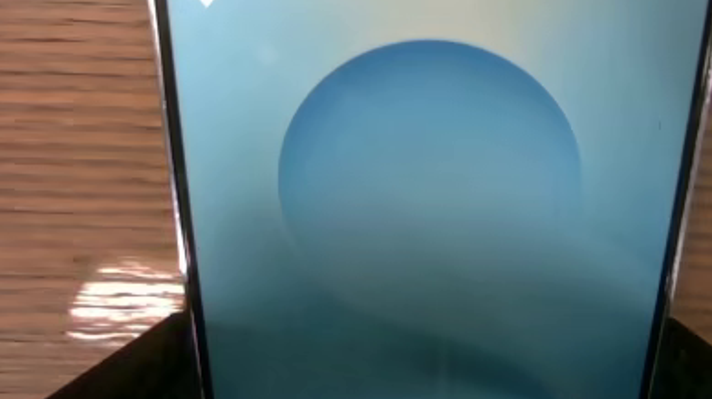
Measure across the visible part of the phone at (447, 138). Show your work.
Real size ≈ 7.3 cm
Opposite edges: (169, 138), (696, 138)
Size in the image = 696 - 169 = 527 px
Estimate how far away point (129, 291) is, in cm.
9.7
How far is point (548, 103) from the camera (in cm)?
8.0
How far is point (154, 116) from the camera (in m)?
0.088
